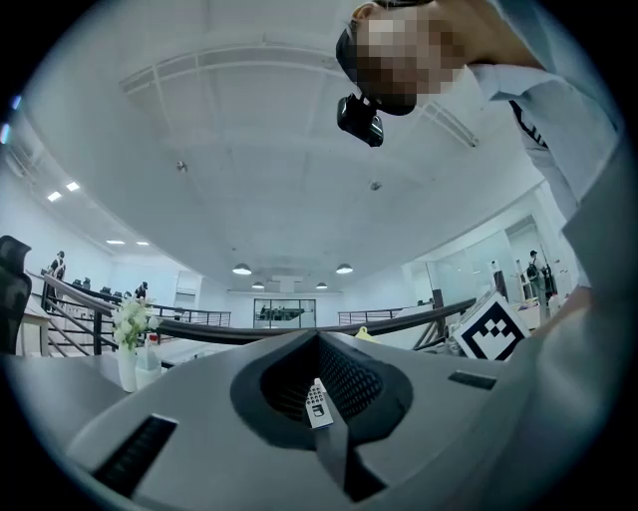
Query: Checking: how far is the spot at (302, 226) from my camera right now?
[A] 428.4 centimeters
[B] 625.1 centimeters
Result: A
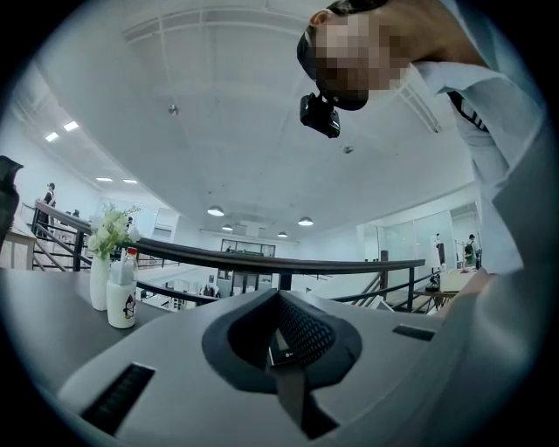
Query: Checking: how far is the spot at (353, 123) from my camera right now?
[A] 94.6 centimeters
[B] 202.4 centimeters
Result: B
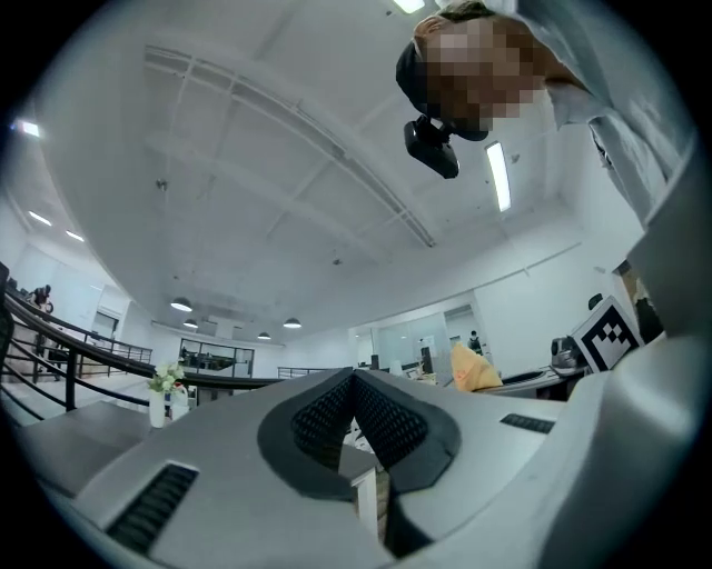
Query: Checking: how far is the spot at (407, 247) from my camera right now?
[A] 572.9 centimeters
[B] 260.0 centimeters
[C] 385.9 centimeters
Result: C
